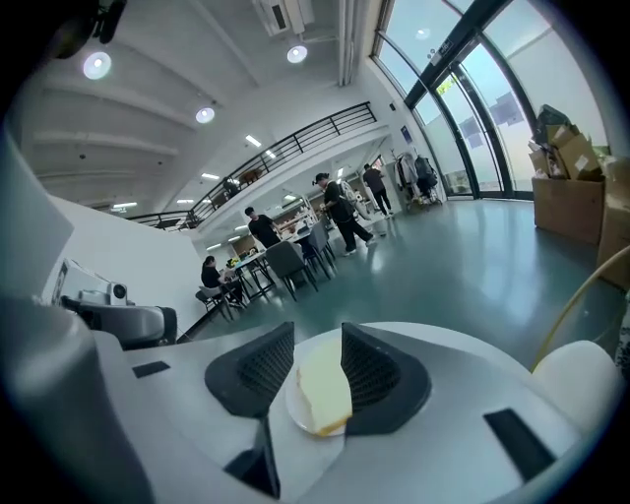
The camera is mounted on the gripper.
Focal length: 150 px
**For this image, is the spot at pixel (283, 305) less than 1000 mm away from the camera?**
no

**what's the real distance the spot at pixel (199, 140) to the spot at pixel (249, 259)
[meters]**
5.358 m

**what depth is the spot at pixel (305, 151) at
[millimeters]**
3925 mm

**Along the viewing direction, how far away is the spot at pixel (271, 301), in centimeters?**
235.7 cm

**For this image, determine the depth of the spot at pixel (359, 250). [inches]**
109.8 in

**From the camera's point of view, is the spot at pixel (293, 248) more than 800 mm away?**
yes

